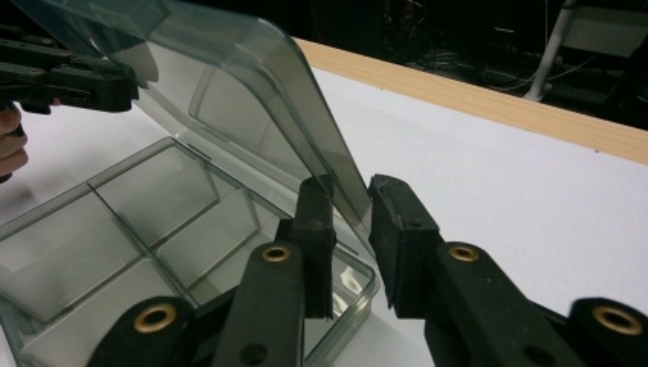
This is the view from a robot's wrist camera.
<question>Point to the lid, then give the depth in metres.</question>
<answer>252,84, 0.065 m</answer>
<question>the box at pixel 115,230 further from lens than the spot at 414,279
Reply YES or NO.</question>
<answer>YES</answer>
<question>distance from camera to the spot at 268,100? Give it in metres. Answer in a sentence.</question>
<answer>The spot at 268,100 has a depth from the camera of 0.067 m.</answer>
